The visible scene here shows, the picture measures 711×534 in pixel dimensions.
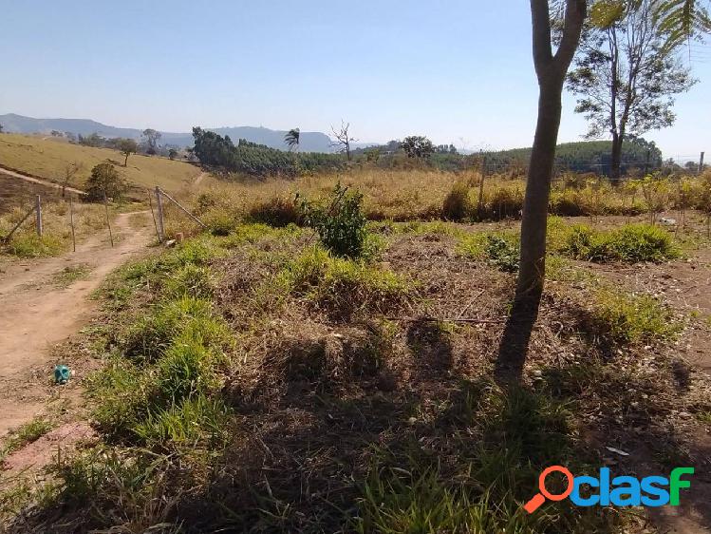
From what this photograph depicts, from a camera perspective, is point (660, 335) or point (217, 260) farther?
point (217, 260)

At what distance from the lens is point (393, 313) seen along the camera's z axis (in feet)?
14.5

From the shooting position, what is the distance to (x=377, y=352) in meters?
3.55

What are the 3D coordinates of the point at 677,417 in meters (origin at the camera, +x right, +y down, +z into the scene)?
(2.05, 0.96, 2.79)

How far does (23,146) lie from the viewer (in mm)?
39524

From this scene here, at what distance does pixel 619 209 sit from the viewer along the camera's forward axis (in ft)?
33.1

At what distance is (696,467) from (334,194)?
5522 millimetres

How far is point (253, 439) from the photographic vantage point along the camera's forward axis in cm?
262

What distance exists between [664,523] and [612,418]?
0.82 meters

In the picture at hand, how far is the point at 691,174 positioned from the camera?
12.9 m

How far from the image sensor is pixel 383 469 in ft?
7.66

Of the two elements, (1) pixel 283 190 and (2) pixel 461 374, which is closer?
(2) pixel 461 374

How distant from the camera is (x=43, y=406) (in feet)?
11.3

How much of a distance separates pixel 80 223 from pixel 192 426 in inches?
552

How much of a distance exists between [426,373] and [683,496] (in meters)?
1.65

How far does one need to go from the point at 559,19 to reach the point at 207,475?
15.6 ft

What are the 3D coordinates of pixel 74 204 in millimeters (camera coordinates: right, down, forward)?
(-13776, -3048, 21436)

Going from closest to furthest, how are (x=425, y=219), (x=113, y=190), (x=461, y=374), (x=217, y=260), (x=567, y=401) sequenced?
(x=567, y=401)
(x=461, y=374)
(x=217, y=260)
(x=425, y=219)
(x=113, y=190)

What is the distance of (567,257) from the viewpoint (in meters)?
5.98

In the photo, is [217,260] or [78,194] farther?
[78,194]

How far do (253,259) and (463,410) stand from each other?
3.85 metres

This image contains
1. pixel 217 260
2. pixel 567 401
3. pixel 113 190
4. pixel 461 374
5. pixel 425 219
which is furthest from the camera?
pixel 113 190

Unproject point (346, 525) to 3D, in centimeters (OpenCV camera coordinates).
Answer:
(-4, 120, 204)
